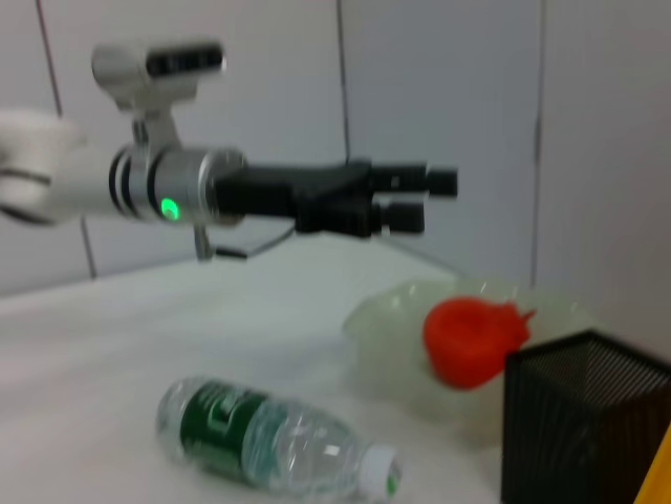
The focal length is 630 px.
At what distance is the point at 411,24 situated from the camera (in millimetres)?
792

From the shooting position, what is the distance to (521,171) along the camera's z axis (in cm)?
68.0

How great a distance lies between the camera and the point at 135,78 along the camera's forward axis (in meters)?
0.415

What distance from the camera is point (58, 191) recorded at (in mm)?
485

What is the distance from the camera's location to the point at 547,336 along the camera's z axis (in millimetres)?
575

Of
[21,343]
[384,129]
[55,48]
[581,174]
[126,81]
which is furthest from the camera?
[384,129]

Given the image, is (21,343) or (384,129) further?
(384,129)

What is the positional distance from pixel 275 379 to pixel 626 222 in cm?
34.9

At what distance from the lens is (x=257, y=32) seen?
0.888m

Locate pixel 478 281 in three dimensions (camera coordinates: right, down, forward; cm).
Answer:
(13.8, 2.9, 64.3)

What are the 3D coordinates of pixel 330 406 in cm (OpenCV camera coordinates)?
(-1.0, 12.9, 53.5)

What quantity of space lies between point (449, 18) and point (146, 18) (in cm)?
38.4

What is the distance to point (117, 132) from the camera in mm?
844

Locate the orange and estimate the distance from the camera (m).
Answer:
(472, 338), 0.536 m

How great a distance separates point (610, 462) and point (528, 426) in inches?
1.95

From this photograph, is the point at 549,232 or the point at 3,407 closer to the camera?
the point at 3,407

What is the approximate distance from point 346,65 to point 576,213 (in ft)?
1.510

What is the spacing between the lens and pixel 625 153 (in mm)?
563
